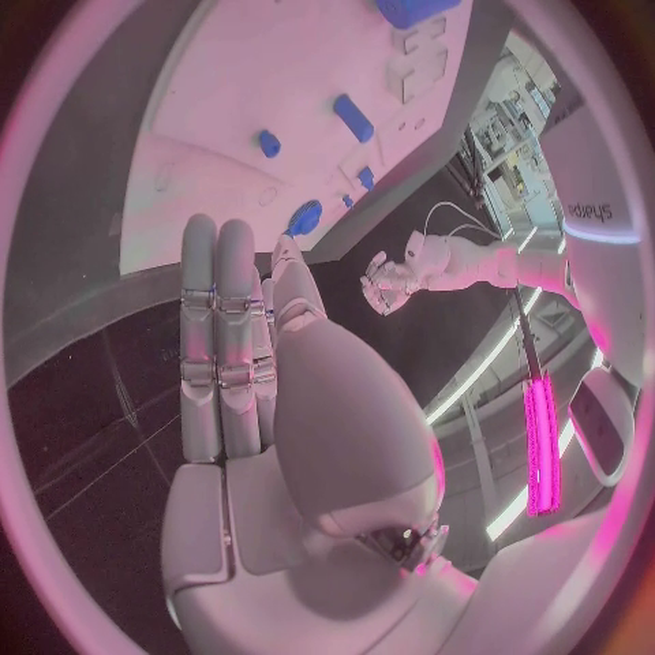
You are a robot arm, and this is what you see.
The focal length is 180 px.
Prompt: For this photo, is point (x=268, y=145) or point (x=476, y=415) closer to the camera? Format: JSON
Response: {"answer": "point (x=268, y=145)"}

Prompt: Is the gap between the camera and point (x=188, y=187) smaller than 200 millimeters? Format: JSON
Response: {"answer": true}

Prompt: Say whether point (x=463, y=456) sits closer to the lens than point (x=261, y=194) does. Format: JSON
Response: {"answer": false}

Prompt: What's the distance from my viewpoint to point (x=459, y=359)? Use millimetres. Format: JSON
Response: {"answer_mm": 983}

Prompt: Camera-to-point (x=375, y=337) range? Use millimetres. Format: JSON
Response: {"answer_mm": 1022}

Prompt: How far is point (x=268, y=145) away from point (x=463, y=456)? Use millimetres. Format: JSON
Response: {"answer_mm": 3121}

